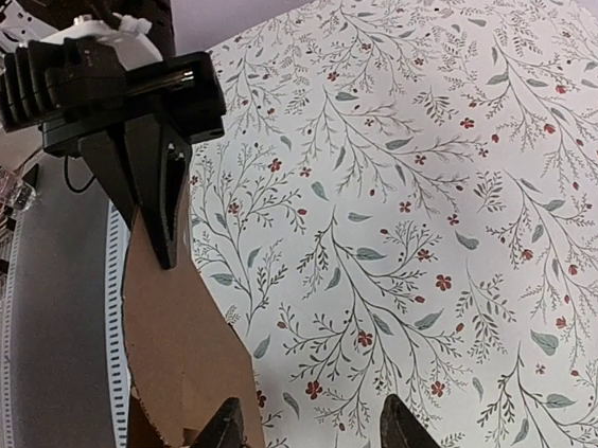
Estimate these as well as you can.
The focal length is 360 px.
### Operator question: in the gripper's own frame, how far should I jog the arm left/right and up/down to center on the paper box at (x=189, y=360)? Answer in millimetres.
Left by 66mm; down by 57mm.

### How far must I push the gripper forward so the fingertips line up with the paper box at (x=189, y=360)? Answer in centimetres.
About 7.3cm.

